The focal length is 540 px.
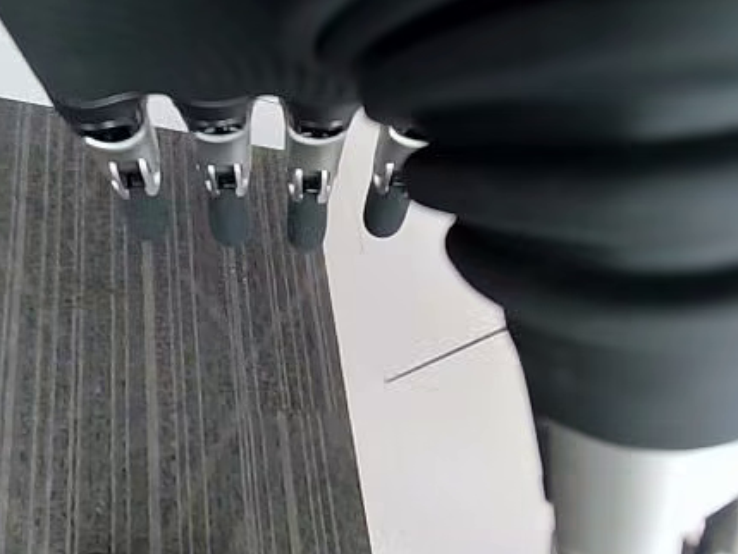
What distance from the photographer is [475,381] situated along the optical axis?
59.6 centimetres

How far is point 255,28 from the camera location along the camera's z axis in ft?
0.239

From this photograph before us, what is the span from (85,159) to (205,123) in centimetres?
60.4

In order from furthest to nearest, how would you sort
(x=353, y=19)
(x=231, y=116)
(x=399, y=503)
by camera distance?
(x=399, y=503), (x=231, y=116), (x=353, y=19)

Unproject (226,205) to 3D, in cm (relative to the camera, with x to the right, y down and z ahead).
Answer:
(-4.9, -2.5, 18.3)

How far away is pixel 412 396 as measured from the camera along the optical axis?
664mm

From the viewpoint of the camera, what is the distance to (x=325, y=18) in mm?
66

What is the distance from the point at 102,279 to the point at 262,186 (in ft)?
0.853

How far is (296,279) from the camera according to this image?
72.8 cm

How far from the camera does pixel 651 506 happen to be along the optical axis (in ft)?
0.268

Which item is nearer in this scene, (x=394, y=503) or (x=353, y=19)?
(x=353, y=19)

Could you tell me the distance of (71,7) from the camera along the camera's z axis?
0.228 ft

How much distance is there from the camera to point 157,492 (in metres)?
0.543

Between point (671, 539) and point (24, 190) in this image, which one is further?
point (24, 190)

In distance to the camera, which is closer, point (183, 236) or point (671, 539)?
point (671, 539)

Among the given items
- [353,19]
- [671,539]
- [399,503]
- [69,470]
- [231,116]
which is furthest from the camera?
[399,503]

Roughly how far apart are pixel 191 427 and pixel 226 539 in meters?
0.127

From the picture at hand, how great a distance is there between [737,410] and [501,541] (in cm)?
54.5

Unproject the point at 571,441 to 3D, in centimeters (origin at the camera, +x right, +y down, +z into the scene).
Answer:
(3.0, 2.5, 8.4)

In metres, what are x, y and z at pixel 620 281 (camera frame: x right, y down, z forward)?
(0.029, 0.001, 0.068)

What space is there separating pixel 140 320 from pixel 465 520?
43.0cm

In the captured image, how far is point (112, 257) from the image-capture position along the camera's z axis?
0.620 metres

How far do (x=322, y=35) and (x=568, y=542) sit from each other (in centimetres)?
8.9
